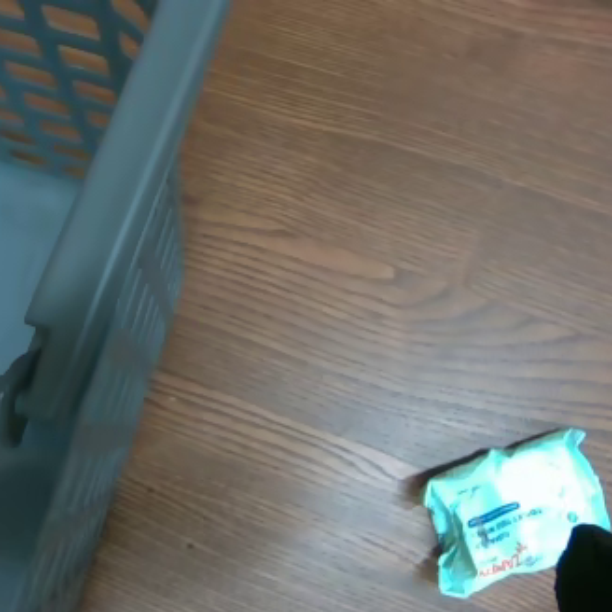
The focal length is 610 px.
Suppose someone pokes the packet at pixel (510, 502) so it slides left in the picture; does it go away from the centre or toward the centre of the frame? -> toward the centre
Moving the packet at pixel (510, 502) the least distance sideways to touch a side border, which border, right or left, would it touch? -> right
